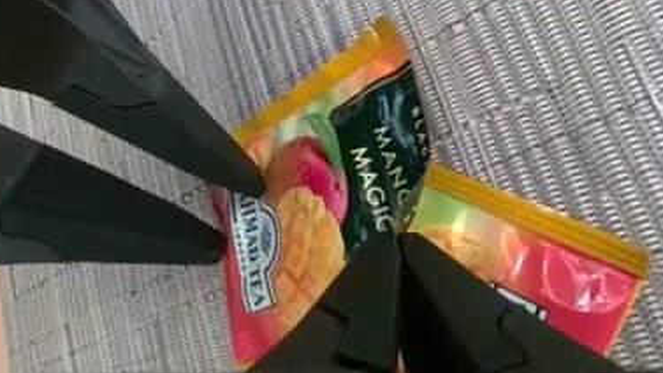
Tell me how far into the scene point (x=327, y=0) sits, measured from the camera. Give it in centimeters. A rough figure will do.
14cm

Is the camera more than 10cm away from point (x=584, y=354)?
no

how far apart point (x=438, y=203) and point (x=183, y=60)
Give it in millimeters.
102mm

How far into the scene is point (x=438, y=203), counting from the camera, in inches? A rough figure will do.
5in

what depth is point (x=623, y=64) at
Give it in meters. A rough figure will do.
0.10m

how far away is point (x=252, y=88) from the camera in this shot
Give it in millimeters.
157mm

